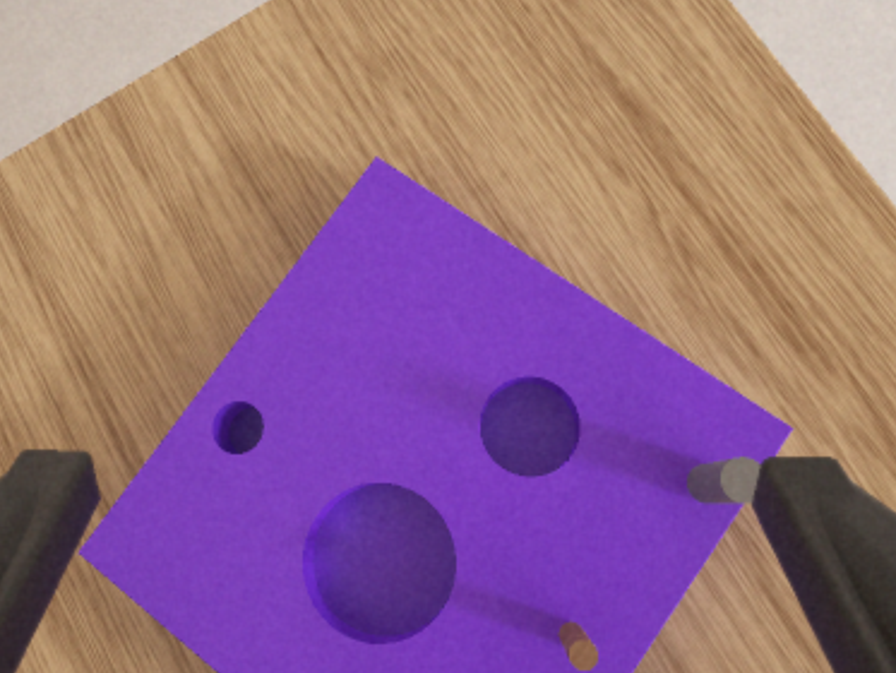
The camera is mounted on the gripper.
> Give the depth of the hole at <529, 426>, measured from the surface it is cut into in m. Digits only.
0.017
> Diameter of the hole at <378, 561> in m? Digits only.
0.049
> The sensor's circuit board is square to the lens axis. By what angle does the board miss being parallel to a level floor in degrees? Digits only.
11
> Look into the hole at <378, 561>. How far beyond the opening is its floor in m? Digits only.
0.017
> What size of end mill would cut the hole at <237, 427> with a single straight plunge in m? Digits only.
0.018
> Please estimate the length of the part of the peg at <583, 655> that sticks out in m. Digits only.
0.037
